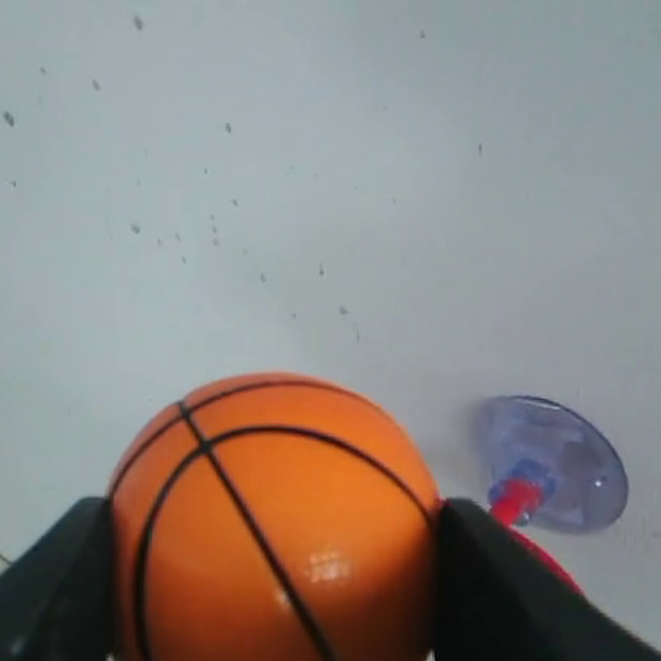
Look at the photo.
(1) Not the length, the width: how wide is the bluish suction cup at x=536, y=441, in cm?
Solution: Best guess: 4 cm.
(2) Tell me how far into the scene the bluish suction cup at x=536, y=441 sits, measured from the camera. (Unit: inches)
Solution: Around 8 in.
